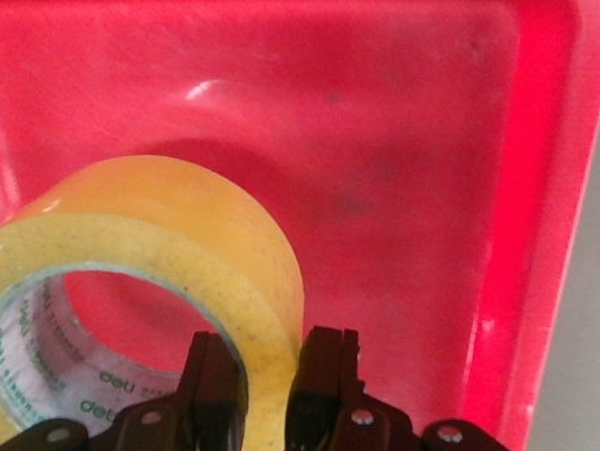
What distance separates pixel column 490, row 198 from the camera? 22.1cm.
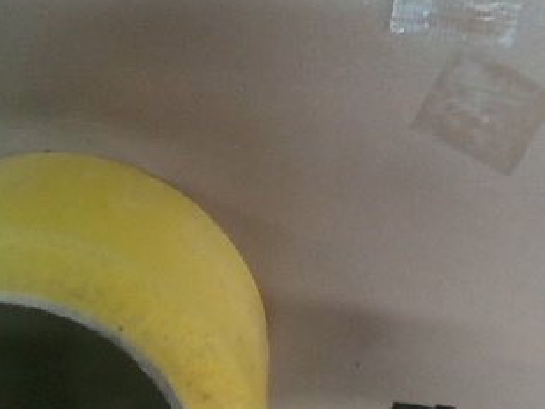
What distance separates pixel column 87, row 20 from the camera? 16.1cm.
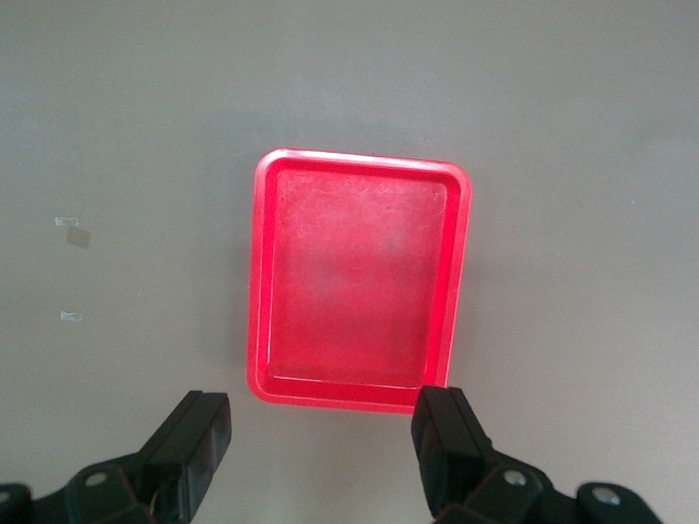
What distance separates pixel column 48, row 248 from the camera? 56.1cm.
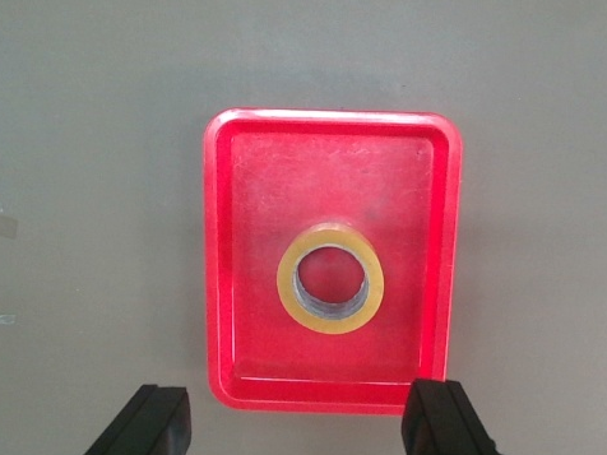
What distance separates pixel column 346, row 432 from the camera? 58.6cm.
